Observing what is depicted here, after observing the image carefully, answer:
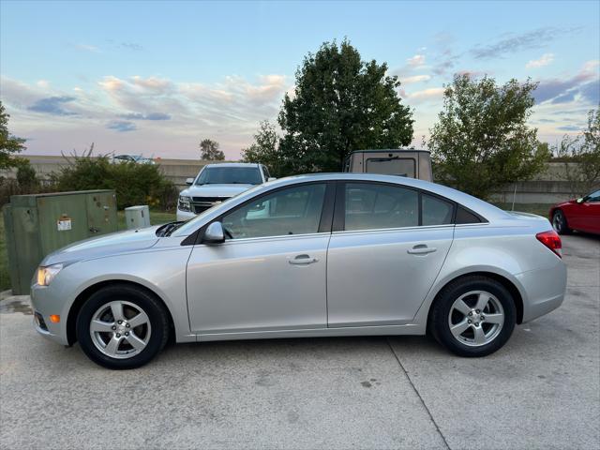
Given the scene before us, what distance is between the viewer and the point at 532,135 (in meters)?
15.0

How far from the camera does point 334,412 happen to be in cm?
294

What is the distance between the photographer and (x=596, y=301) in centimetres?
554

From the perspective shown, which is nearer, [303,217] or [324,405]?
[324,405]

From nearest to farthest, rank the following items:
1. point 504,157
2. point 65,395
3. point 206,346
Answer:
point 65,395
point 206,346
point 504,157

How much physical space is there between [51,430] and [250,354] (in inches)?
63.1

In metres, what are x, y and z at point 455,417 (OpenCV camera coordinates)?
(1.04, 1.29, 2.88)

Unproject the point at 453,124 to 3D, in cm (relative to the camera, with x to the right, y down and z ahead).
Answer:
(546, -359, 1536)

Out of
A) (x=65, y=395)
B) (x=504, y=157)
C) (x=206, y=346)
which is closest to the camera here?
(x=65, y=395)

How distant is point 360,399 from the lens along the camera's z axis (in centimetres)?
311

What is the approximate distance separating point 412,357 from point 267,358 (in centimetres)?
127

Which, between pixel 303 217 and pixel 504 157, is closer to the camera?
pixel 303 217

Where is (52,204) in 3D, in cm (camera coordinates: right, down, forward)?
(-339, -28, 591)

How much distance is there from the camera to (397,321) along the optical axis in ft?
12.2

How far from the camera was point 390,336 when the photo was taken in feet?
14.3

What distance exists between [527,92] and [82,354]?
15.4 metres

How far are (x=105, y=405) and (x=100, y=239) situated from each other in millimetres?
1516

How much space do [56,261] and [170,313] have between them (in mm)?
1060

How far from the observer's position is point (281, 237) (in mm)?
3625

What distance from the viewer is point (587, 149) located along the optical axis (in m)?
15.2

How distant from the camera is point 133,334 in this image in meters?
3.54

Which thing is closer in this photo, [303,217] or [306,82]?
[303,217]

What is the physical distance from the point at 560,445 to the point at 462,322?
1.25 meters
